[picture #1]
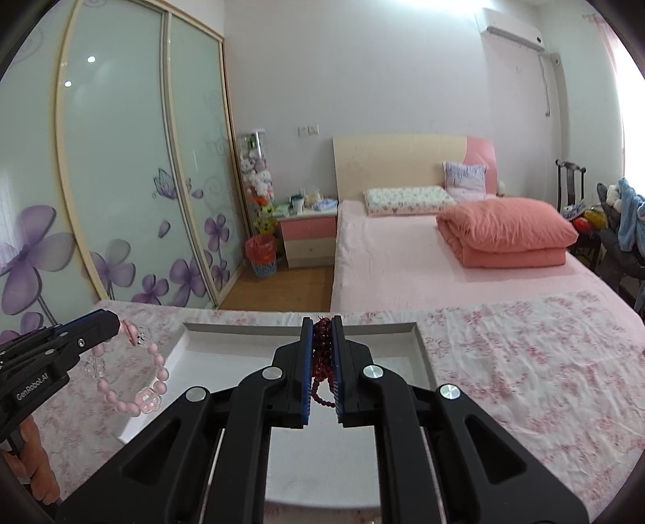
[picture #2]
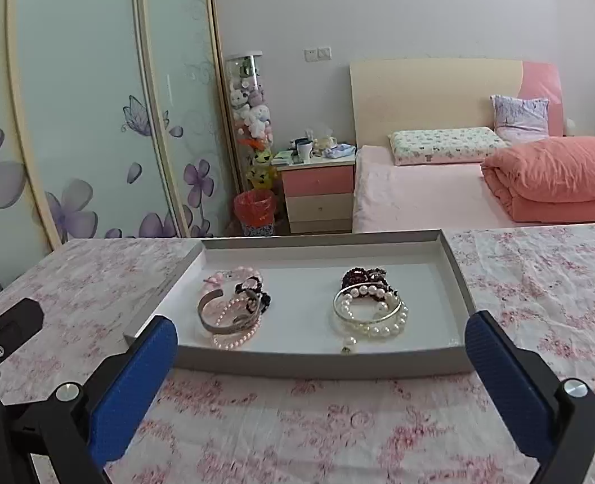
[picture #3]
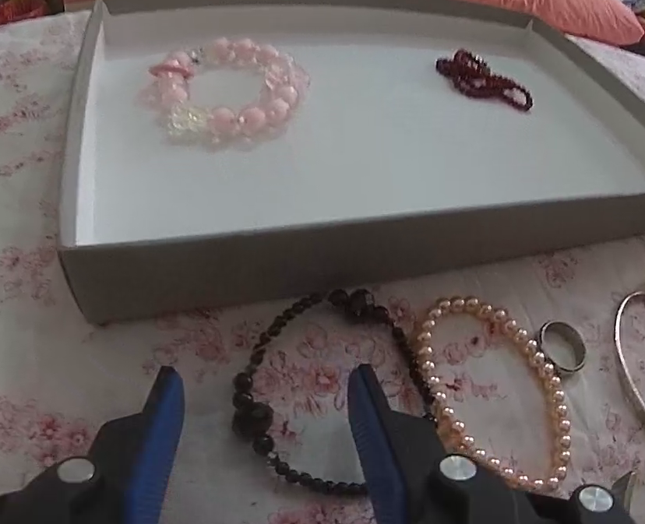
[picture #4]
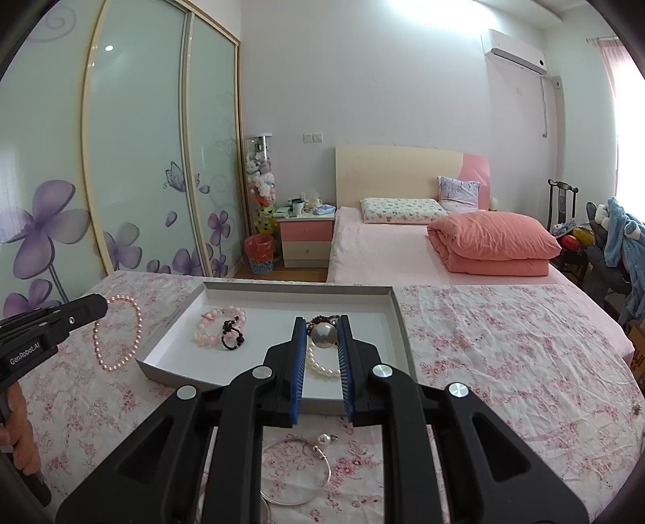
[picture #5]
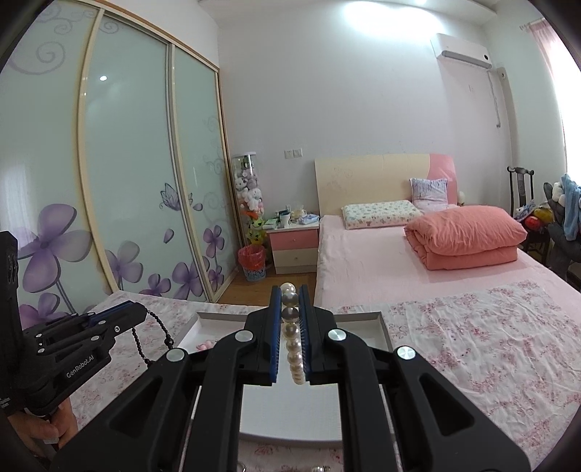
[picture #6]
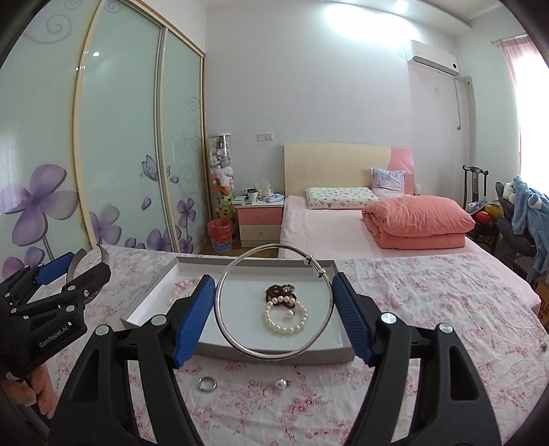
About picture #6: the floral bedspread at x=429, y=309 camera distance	0.26 meters
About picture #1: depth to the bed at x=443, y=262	1.06 meters
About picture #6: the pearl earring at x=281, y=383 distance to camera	0.18 meters
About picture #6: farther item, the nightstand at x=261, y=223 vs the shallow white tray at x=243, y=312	the nightstand
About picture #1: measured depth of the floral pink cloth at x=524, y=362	0.22 meters
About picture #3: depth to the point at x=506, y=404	0.14 meters
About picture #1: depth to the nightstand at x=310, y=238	1.97 meters
